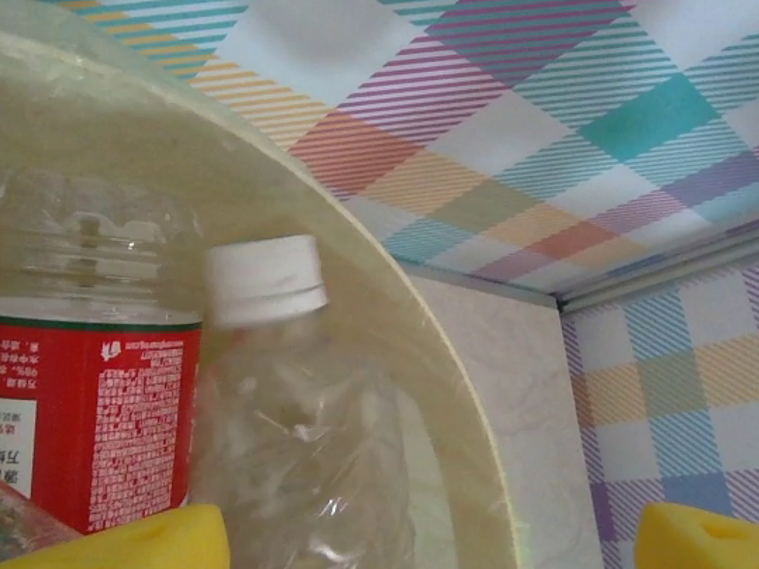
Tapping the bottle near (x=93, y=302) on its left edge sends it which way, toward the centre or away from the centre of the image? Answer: toward the centre
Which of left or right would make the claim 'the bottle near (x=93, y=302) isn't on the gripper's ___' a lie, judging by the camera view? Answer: left
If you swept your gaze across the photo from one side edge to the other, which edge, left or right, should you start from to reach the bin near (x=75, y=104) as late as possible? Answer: right
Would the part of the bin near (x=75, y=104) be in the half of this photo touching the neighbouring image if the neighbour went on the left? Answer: yes
